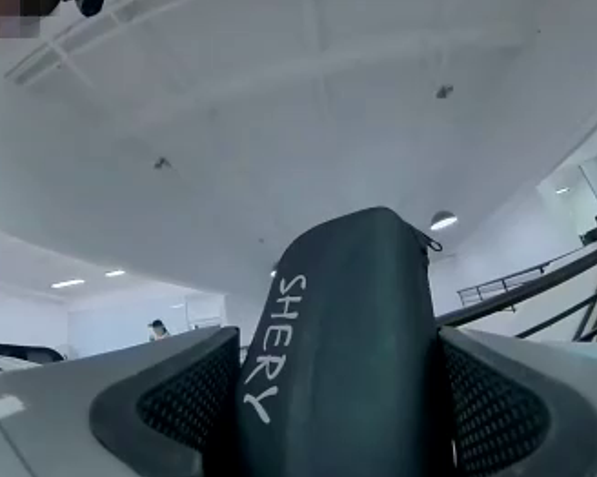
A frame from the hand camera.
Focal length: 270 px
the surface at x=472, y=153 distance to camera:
470 cm
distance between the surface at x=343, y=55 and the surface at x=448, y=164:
383 cm
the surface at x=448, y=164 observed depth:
521 cm
